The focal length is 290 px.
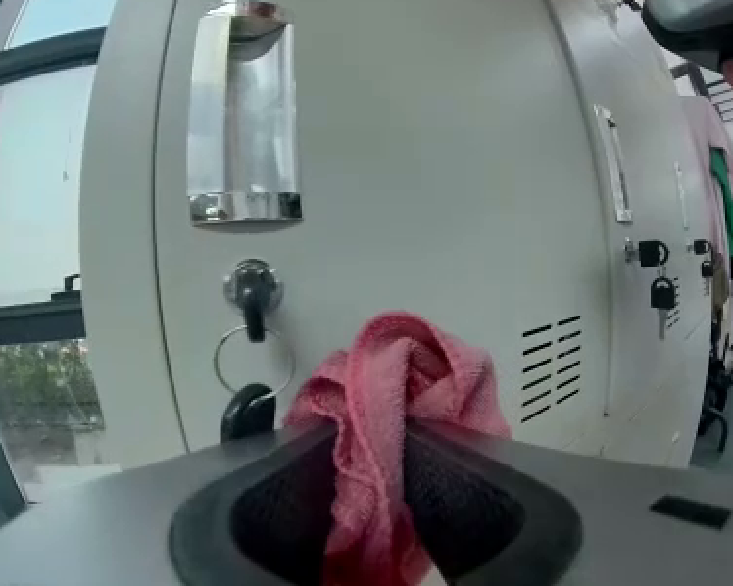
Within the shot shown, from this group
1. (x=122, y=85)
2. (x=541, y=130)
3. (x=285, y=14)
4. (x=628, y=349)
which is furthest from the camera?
(x=628, y=349)

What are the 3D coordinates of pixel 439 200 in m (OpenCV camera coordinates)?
(0.035, -0.044, 0.136)

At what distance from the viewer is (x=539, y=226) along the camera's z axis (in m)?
0.16

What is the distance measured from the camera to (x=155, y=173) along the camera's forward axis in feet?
0.29

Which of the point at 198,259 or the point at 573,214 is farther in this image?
the point at 573,214

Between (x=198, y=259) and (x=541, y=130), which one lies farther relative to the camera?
(x=541, y=130)

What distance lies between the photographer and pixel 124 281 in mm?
87

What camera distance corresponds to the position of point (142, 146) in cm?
8.7

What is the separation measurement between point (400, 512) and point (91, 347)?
0.13 metres

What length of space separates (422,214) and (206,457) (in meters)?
0.12

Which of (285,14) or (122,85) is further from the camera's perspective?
(285,14)

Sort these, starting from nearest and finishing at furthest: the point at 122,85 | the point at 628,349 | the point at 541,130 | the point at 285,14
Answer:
the point at 122,85
the point at 285,14
the point at 541,130
the point at 628,349

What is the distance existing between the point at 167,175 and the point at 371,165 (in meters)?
0.08

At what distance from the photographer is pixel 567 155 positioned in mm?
178

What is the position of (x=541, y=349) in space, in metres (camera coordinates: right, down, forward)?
(0.109, 0.036, 0.168)

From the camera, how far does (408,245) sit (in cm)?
13.0

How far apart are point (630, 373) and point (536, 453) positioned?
0.26 m

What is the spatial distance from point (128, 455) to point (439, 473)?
114mm

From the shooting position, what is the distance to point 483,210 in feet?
0.48

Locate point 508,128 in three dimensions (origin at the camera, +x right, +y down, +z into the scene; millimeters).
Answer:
(87, -99, 155)

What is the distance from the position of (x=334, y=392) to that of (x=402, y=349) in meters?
0.03

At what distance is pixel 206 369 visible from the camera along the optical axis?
100mm

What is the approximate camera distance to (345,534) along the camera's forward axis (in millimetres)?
92
